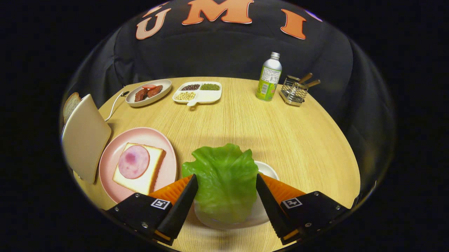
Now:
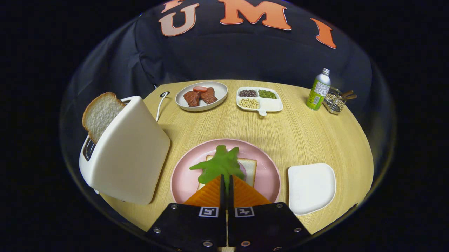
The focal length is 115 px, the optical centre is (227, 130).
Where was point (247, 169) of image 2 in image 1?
[151, 157]
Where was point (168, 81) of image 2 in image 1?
[136, 81]
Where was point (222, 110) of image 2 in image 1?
[159, 104]
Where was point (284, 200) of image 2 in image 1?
hidden
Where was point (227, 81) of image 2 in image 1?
[179, 79]
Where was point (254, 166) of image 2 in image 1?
[159, 154]
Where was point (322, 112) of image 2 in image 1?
[276, 103]
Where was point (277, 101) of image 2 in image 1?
[217, 93]
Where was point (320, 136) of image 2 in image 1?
[263, 127]
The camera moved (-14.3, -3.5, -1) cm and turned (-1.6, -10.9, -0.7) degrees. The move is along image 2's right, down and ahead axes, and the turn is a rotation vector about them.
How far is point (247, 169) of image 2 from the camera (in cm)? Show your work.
In image 1: (151, 157)
Lens distortion: too large to triangulate
Depth ≈ 20.7 cm
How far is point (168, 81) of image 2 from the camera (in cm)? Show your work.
In image 1: (136, 81)
Lens distortion: too large to triangulate
Depth ≈ 76.1 cm
